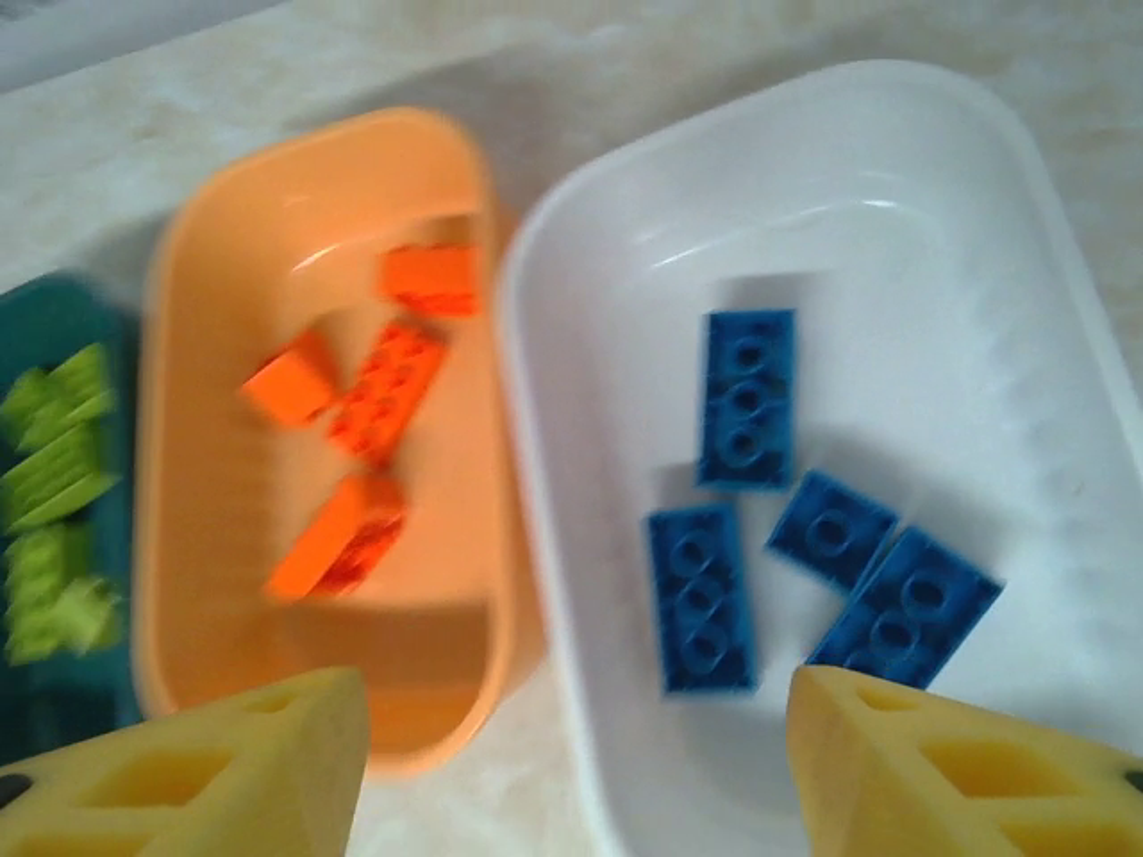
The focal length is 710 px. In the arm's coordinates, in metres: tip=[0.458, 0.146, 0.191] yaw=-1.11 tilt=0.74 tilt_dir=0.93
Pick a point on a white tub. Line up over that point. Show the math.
White tub: at (893, 215)
Where the gripper would land: (751, 623)
Error right in the image ~ 0.057 m
Error up in the image ~ 0.144 m
Image right, in the arm's axes = (cos(yaw), sin(yaw)) = (cos(-1.11), sin(-1.11)) = (0.445, -0.896)
Image up, in the arm's axes = (-sin(yaw), cos(yaw)) = (0.896, 0.445)
Move = error right * image right + error up * image up = 0.057 * (0.445, -0.896) + 0.144 * (0.896, 0.445) = (0.154, 0.013) m
Target = tip + move = (0.458, 0.146) + (0.154, 0.013) = (0.612, 0.159) m
Distance to move = sqrt(0.154**2 + 0.013**2) = 0.155 m
Lined up before the move (within 0.02 m)? 0.155 >= 0.02, so no
